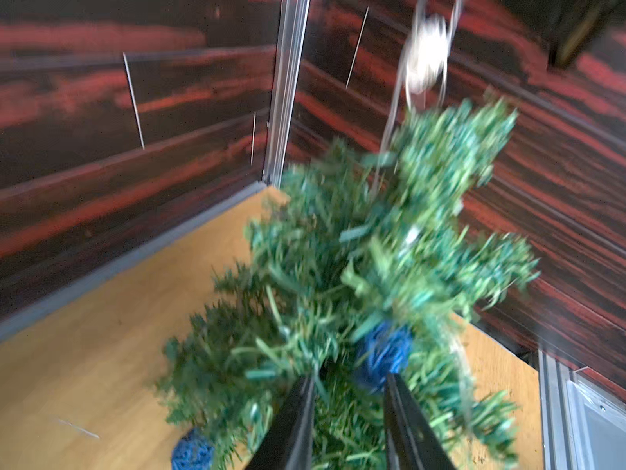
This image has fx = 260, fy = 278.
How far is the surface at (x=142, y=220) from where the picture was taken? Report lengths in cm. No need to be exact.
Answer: About 47 cm from the camera.
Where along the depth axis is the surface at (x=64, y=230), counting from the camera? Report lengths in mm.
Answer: It's 377 mm away.
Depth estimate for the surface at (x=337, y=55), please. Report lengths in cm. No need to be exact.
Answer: 47 cm or so.
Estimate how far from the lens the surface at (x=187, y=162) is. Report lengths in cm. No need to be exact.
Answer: Depth: 48 cm.
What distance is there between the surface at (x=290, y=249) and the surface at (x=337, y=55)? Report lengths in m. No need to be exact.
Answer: Around 0.46 m.
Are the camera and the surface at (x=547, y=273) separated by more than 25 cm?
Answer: Yes
